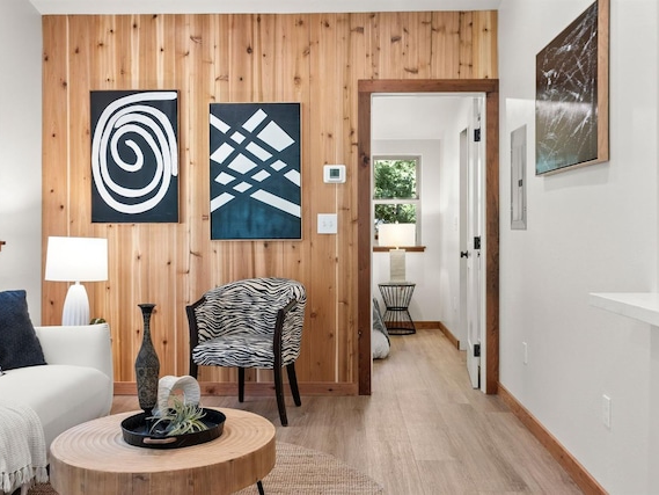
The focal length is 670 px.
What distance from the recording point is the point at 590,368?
281 centimetres

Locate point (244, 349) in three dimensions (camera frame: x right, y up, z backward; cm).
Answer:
(-49, -59, -389)

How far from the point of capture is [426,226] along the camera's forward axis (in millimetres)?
7843

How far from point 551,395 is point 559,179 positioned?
108 centimetres

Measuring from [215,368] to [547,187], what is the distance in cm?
249

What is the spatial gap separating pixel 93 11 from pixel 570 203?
3394 millimetres

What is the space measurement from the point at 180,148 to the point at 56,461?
281cm

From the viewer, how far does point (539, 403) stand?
11.7 feet

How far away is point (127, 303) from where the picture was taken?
4.63m

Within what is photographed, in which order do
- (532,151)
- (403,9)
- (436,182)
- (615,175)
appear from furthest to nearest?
1. (436,182)
2. (403,9)
3. (532,151)
4. (615,175)

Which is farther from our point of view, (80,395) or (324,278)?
(324,278)

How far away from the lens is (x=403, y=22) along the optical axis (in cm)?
455

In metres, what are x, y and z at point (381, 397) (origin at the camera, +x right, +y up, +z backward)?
(0.35, -1.01, -4.51)

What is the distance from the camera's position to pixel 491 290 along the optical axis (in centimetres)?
453

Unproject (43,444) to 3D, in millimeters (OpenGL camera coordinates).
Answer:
(-1115, -767, -2614)

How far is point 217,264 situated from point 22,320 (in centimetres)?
147

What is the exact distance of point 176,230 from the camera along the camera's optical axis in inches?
181

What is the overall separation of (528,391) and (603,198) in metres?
1.50

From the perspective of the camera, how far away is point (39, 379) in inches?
118

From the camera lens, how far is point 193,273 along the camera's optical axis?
181 inches

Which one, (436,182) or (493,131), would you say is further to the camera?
(436,182)

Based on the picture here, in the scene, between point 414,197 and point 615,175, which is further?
point 414,197

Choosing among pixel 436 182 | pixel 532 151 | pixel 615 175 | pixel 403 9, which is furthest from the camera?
pixel 436 182
